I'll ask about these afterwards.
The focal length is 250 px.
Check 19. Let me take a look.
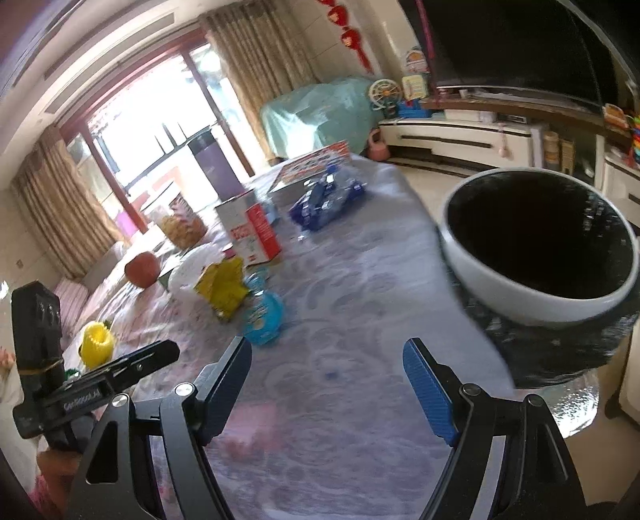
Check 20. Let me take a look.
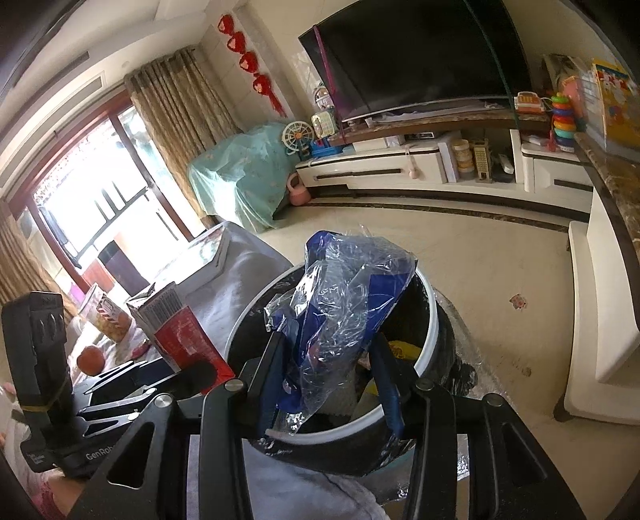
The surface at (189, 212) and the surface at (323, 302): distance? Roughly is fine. 2.62 m
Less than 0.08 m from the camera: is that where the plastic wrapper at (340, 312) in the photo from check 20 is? No
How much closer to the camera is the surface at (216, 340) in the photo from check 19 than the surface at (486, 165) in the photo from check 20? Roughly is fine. 0.64 m
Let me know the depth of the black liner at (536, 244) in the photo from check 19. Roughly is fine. 0.21 m
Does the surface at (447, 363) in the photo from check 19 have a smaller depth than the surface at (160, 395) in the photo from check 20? No
